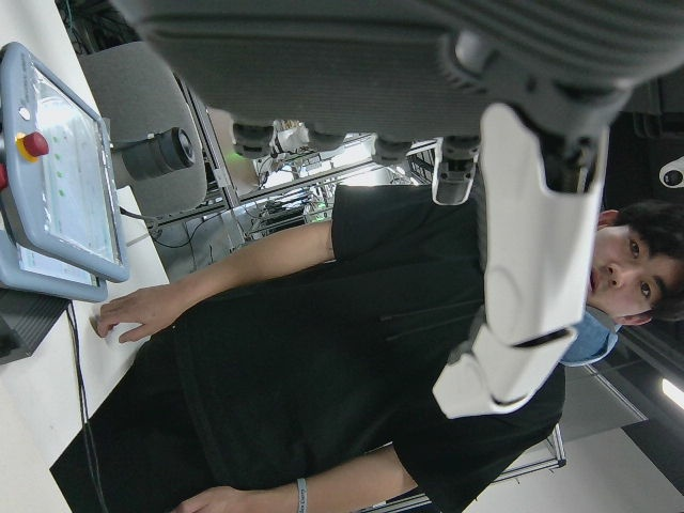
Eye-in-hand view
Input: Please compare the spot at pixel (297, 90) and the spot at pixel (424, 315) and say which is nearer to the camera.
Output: The spot at pixel (297, 90) is closer to the camera.
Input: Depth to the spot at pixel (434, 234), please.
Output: Estimated at 99.3 centimeters.
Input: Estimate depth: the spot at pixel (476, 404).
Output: Roughly 11.6 centimeters from the viewpoint.
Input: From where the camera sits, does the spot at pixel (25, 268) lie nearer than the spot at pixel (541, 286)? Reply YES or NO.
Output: NO
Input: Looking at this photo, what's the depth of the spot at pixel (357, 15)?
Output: It's 7.5 centimeters away.
